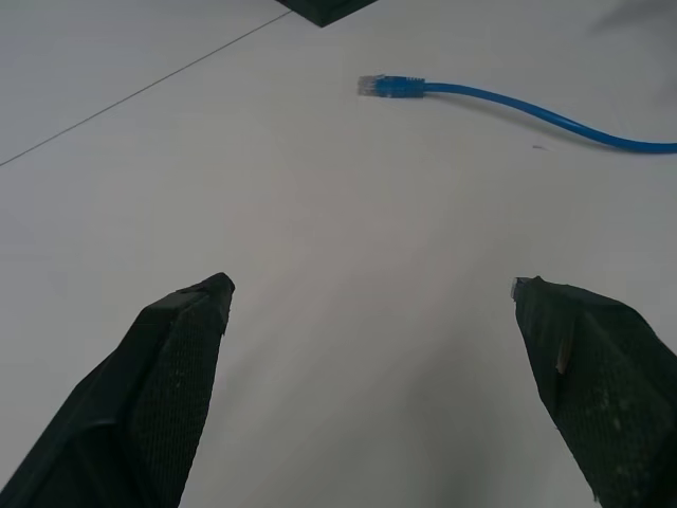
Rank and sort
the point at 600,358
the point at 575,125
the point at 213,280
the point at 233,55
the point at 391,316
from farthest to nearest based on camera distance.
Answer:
the point at 233,55
the point at 575,125
the point at 391,316
the point at 213,280
the point at 600,358

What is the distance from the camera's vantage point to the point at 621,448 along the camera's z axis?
6.3 cm

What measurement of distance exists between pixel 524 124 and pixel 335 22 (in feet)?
0.56

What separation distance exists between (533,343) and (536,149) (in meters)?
0.17

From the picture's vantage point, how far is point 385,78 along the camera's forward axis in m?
0.26

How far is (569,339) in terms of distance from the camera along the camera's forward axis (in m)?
0.07

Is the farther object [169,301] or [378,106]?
[378,106]

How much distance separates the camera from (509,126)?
0.779ft

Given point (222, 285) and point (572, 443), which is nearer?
point (572, 443)

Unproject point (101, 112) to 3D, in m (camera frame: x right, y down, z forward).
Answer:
(-0.159, -0.096, 0.276)

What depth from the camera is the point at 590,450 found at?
7.0cm

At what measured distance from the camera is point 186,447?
7.4 cm

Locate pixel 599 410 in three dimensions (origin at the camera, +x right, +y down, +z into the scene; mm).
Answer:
(43, 25, 68)

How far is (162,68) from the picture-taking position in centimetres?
30.1

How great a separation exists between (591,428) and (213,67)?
1.018 ft

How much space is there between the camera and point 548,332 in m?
0.08

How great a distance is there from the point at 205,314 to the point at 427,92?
0.22m

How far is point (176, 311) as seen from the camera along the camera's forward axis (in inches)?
2.92

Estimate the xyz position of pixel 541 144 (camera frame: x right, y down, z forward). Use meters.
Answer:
(0.112, -0.062, 0.229)

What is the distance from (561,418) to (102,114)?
307 mm

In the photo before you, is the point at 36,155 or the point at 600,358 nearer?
the point at 600,358

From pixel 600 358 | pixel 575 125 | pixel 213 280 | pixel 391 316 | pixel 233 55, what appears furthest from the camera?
pixel 233 55
